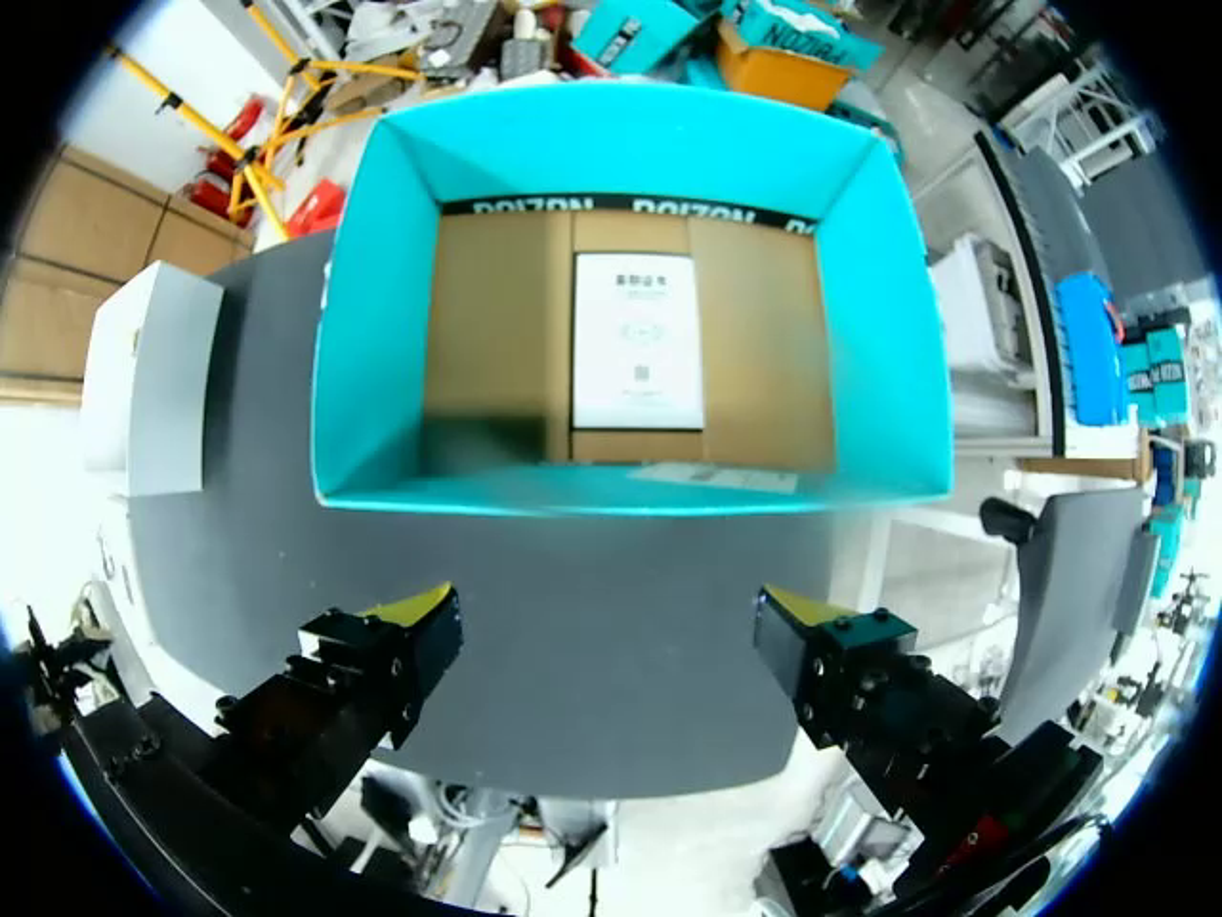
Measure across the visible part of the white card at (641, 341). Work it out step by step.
Actual span ≈ 11.0 cm
Edges: (575, 341), (699, 341)
Span in the image = 699 - 575 = 124 px
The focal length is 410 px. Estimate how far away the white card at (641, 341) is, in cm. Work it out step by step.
Depth = focal length × actual span / span in the image = 410 × 11.0 / 124 = 36.4 cm
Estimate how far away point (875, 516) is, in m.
0.354
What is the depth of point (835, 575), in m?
0.352
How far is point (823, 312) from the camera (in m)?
0.344
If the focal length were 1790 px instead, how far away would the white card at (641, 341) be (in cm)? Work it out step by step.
Depth = focal length × actual span / span in the image = 1790 × 11.0 / 124 = 158.8 cm
